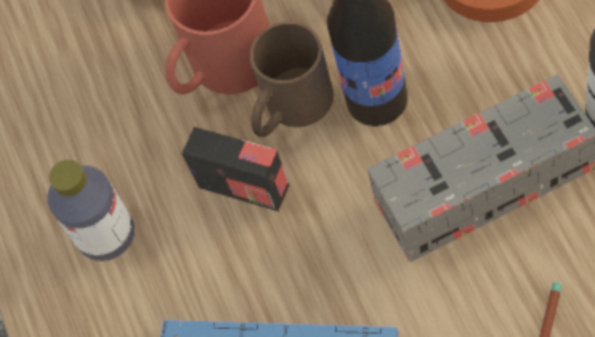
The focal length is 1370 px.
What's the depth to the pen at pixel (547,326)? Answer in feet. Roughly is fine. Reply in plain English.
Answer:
It's roughly 4 ft from the lens.
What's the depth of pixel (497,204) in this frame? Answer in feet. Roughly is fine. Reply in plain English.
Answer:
Maybe 4 ft.
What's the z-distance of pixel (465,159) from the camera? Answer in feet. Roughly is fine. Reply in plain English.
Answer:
4 ft.
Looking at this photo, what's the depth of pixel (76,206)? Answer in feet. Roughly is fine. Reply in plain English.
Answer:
Close to 4 ft.
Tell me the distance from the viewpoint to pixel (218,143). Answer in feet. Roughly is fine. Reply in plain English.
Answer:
It's roughly 4 ft from the lens.
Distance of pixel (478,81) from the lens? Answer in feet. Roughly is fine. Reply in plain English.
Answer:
Roughly 4 ft.
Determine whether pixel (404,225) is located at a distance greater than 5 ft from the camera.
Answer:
Nope.
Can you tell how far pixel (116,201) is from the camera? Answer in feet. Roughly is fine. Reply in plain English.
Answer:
Estimated at 4 ft.
